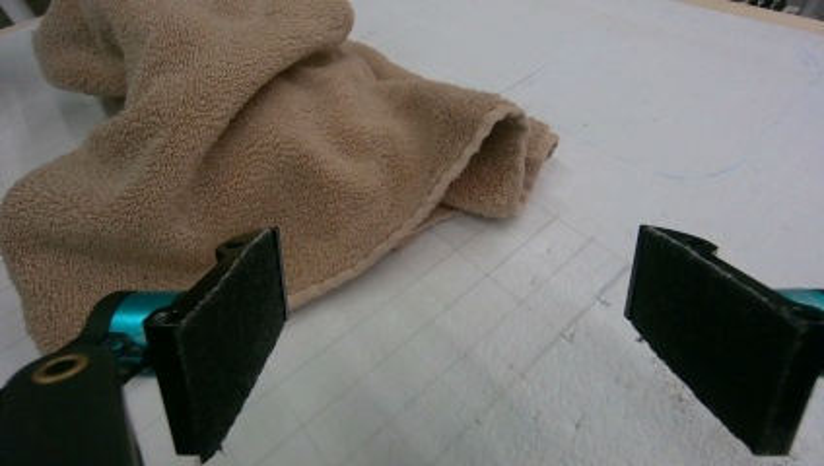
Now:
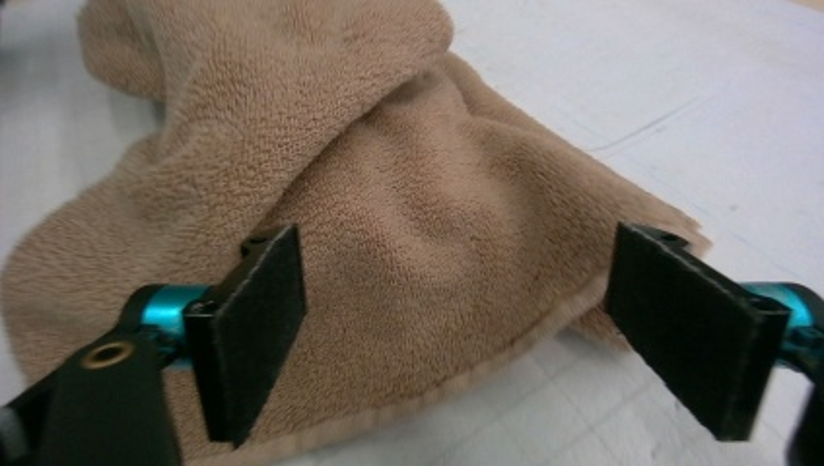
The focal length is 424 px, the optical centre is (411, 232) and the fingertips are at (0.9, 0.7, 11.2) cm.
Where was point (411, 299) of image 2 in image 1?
[340, 202]
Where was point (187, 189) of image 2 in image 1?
[153, 119]
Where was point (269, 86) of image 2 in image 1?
[210, 44]
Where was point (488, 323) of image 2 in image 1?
[401, 210]
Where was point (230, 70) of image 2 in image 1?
[179, 36]
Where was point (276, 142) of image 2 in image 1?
[220, 80]
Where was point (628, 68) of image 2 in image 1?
[506, 44]
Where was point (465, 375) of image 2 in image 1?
[384, 242]
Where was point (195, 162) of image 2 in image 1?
[158, 99]
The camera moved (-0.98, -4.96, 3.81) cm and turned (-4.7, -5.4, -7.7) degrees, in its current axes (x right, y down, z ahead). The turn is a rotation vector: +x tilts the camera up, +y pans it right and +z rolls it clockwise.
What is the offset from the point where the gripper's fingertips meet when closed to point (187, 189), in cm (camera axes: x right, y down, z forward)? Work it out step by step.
Match in image 1: (153, 119)
Lens distortion: small
Without the rotation = (153, 119) rotated by (4.7, 5.4, 7.7) degrees = (218, 57)
Disparity in y = 57 - 189 = -132 px
Pixels from centre = 57 - 232 = -175 px
Depth = (focal length * move down - pixels from centre * move ahead) / disparity = (424 * (-4.96) - (-175) * 3.81) / (-132) = (-2103.04 - (-666.75)) / (-132) = -1436.29 / (-132) = 10.9 cm
Right of the camera = (x - centre x) * depth / focal length = (187 - 411) * 10.9 / 424 = -5.8 cm
Down from the camera = (y - centre y) * depth / focal length = (189 - 232) * 10.9 / 424 = -1.1 cm
Offset = (right, down, depth) - fingertips = (-5.8, -1.1, 10.9) - (0.9, 0.7, 11.2) = (-6.7, -1.8, -0.3) cm
Would the fingertips close on that exact spot? no
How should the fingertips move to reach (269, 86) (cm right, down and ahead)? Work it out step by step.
Match in image 1: (210, 44)
Lens distortion: small
Without the rotation = (210, 44) rotated by (4.7, 5.4, 7.7) degrees = (279, -14)
Disparity in y = -14 - 86 = -100 px
Pixels from centre = -14 - 232 = -246 px
Depth = (focal length * move down - pixels from centre * move ahead) / disparity = (424 * (-4.96) - (-246) * 3.81) / (-100) = (-2103.04 - (-937.26)) / (-100) = -1165.78 / (-100) = 11.7 cm
Right of the camera = (x - centre x) * depth / focal length = (269 - 411) * 11.7 / 424 = -3.9 cm
Down from the camera = (y - centre y) * depth / focal length = (86 - 232) * 11.7 / 424 = -4.0 cm
Offset = (right, down, depth) - fingertips = (-3.9, -4.0, 11.7) - (0.9, 0.7, 11.2) = (-4.8, -4.7, 0.5) cm
Would the fingertips close on that exact spot? no
